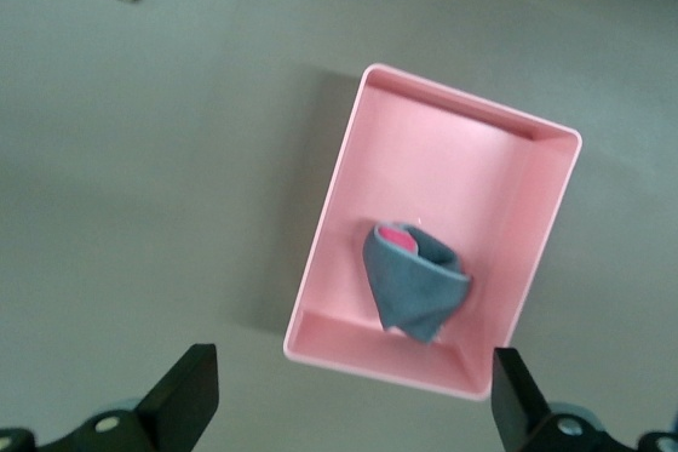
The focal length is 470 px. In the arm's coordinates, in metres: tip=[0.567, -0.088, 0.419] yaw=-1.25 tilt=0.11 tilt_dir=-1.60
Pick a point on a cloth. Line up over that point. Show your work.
Cloth: at (412, 282)
Where the gripper would land: (341, 184)
Offset right in the picture ≈ 0.079 m
Offset up in the picture ≈ -0.112 m
Picture right, in the arm's axes = (cos(yaw), sin(yaw)) = (cos(-1.25), sin(-1.25)) = (0.315, -0.949)
Picture up, in the arm's axes = (-sin(yaw), cos(yaw)) = (0.949, 0.315)
Move = offset right × picture right + offset up × picture up = 0.079 × (0.315, -0.949) + (-0.112) × (0.949, 0.315) = (-0.081, -0.110) m
Target = tip + move = (0.567, -0.088) + (-0.081, -0.110) = (0.486, -0.198) m
Distance to move = √((-0.081)² + (-0.110)²) = 0.137 m
Lined up to begin with (within 0.02 m)? 0.137 ≥ 0.02, so no
